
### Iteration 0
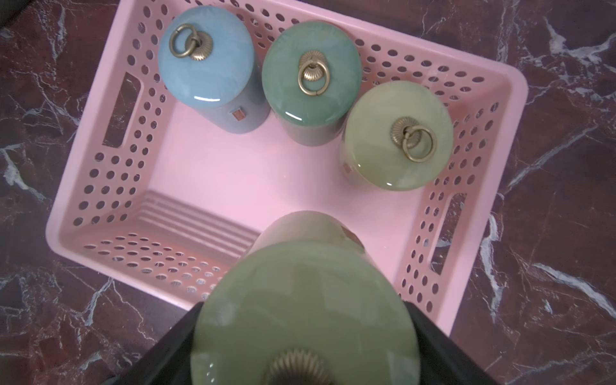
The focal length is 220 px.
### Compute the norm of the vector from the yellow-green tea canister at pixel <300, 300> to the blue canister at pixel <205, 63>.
17.7 centimeters.


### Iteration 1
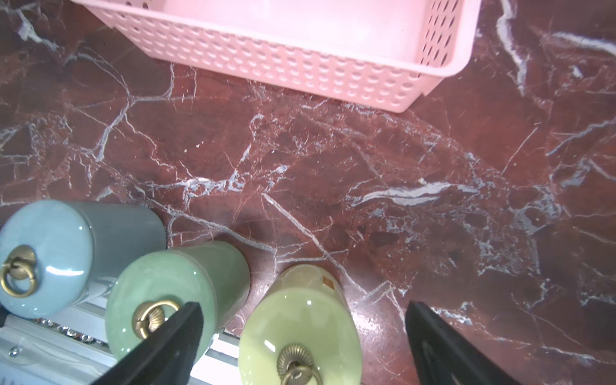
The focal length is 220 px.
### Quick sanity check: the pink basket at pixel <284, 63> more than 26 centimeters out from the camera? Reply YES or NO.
NO.

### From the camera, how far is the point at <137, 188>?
25.2 centimeters.

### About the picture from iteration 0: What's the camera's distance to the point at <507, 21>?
24.7 centimeters.

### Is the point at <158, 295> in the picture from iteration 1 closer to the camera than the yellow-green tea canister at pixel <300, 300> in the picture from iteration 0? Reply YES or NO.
NO.

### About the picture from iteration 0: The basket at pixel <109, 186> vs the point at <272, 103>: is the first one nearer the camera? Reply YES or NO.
NO.

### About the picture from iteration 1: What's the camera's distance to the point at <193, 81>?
26.1 centimeters.

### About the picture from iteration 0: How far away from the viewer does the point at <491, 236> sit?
24.3 centimeters.

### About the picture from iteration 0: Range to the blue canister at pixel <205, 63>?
16.9 centimeters.

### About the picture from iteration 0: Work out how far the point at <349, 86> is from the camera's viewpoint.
16.7 centimeters.

